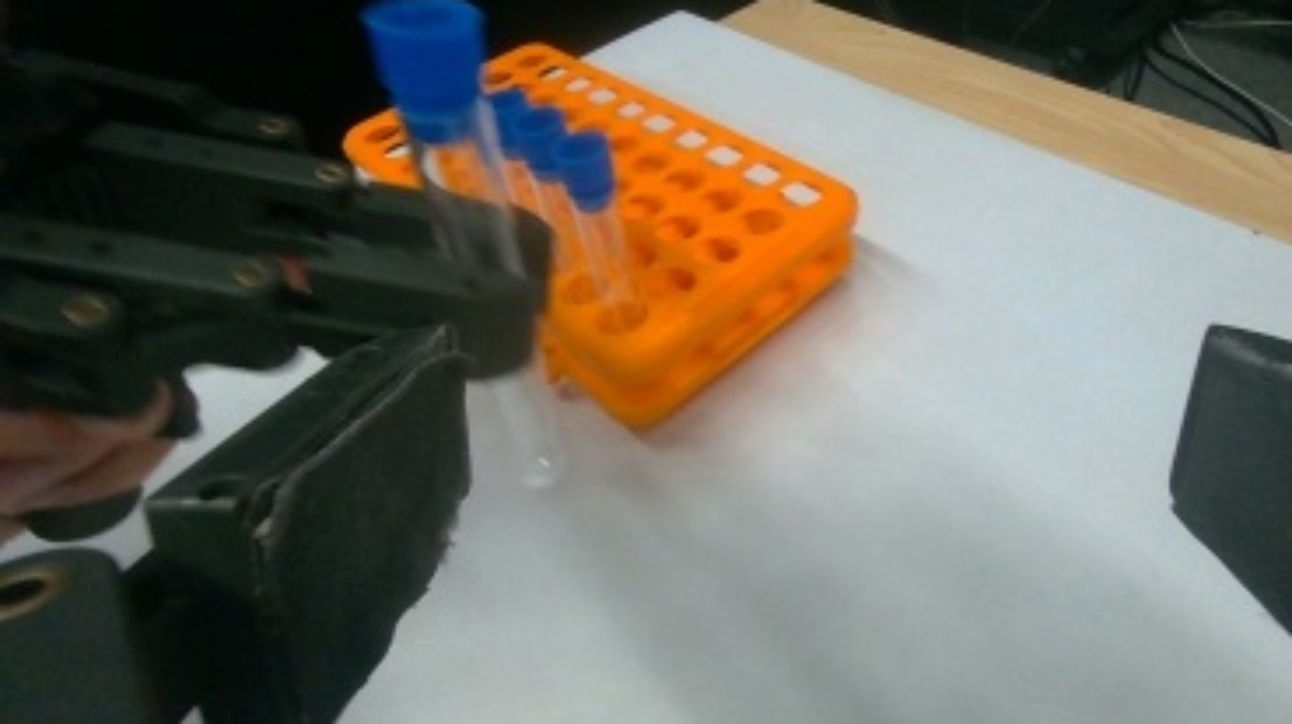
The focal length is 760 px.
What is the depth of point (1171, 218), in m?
0.33
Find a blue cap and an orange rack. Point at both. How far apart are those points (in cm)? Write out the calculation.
Blue cap: at (586, 162), depth ~ 21.0 cm
Orange rack: at (740, 218), depth ~ 29.4 cm
Offset across the image ~ 4.3 cm
Depth offset = 29.4 - 21.0 = 8.4 cm
Straight-line distance = sqrt(offset across the image**2 + depth offset**2) = sqrt(4.3**2 + 8.4**2) = 9.4 cm
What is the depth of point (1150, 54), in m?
1.63
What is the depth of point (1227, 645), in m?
0.21
